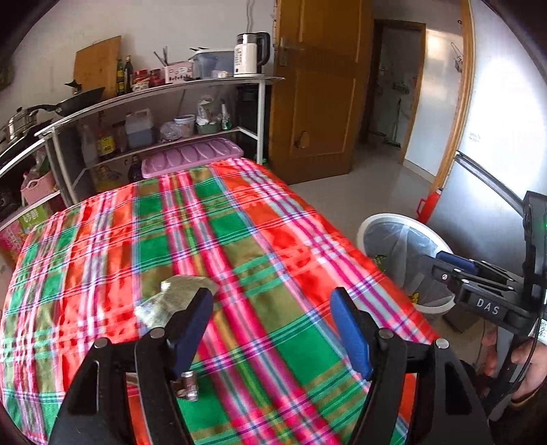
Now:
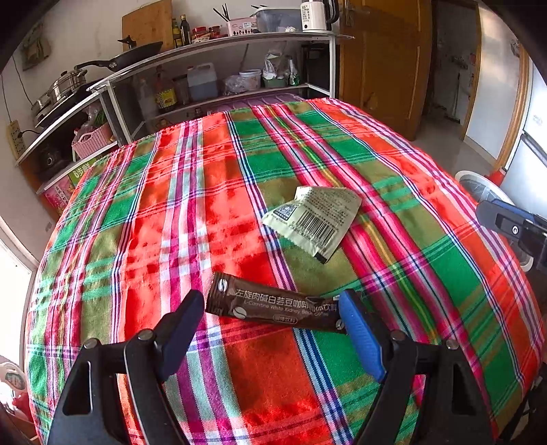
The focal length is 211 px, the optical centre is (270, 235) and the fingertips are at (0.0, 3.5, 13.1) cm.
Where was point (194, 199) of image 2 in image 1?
[98, 286]
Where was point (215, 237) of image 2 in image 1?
[109, 322]
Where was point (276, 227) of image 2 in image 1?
[143, 318]
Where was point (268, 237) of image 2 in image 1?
[140, 325]
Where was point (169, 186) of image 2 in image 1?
[83, 269]
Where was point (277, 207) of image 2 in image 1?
[144, 302]
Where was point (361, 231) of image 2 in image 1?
[210, 319]
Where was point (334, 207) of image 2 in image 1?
[185, 302]
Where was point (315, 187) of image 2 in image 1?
[179, 279]
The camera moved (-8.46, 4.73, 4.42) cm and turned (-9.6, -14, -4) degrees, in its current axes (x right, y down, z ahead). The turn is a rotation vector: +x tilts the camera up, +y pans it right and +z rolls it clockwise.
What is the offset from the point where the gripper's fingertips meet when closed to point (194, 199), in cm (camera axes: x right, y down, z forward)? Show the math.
In image 1: (98, 286)
Lens distortion: too large to triangulate
Depth by eye ≈ 19.2 cm
Right of the camera ≈ -7.3 cm
Down from the camera ≈ -3.4 cm
From the fingertips = (right, down, depth) − fingertips = (-7.3, -3.4, 19.2) − (0.0, 3.5, 13.1) = (-7.3, -6.9, 6.1) cm
If I closed now, would that point be between the fingertips? no
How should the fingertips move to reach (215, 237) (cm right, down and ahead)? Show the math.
In image 1: (109, 322)
Lens distortion: too large to triangulate
Depth by eye ≈ 16.0 cm
Right of the camera = (x − centre x) × depth / focal length = (215 − 270) × 16.0 / 211 = -4.2 cm
Down from the camera = (y − centre y) × depth / focal length = (237 − 235) × 16.0 / 211 = 0.2 cm
From the fingertips = (right, down, depth) − fingertips = (-4.2, 0.2, 16.0) − (0.0, 3.5, 13.1) = (-4.2, -3.3, 2.9) cm
If I closed now, would that point be between the fingertips? no
